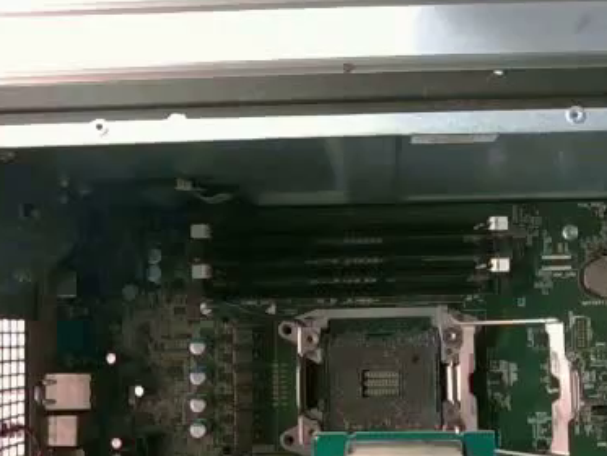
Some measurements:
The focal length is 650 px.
The distance from the camera to the spot at pixel [254, 293] comes out to 0.33 meters.
The z-distance from the camera to the spot at pixel [378, 204] is 0.33 meters.
The distance from the camera to the spot at pixel [275, 256] comes out to 0.34 meters.
The estimated distance from the spot at pixel [275, 256] to the spot at pixel [497, 28] is 0.18 meters.
As for the spot at pixel [497, 28] and the spot at pixel [528, 388], the farther away is the spot at pixel [497, 28].
